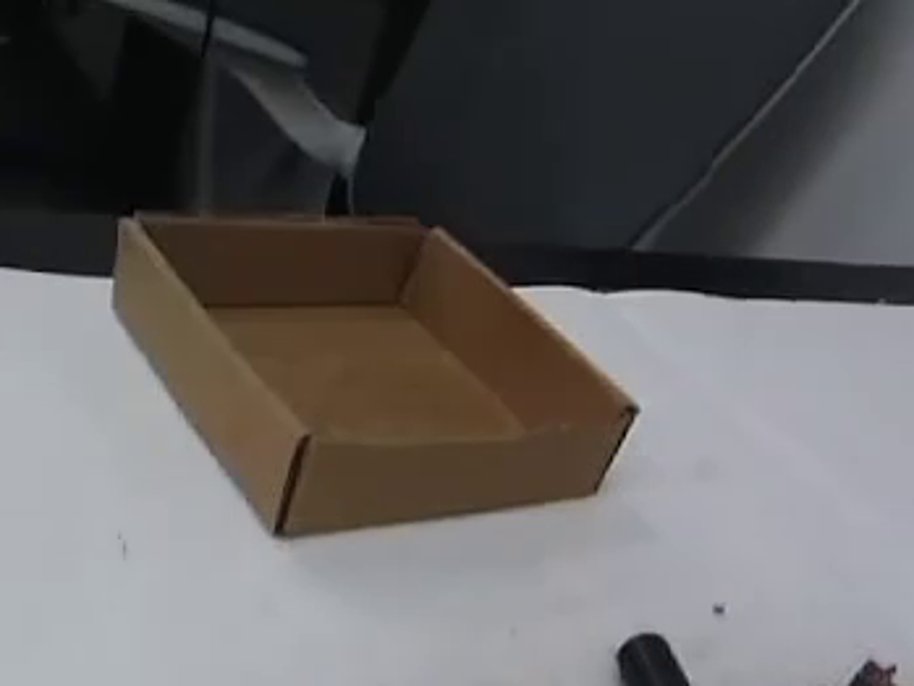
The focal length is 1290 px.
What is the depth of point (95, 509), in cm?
40.9
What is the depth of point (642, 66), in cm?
102.3
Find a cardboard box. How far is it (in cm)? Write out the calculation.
Location: (357, 367)
Opposite edges: (157, 374), (607, 381)
Span in the image = sqrt((607 - 157)^2 + (381 - 374)^2) = 450 px
Actual span: about 17.4 cm
Distance from the camera = focal length * actual span / span in the image = 1290 * 17.4 / 450 = 49.9 cm
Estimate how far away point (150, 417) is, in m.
0.462
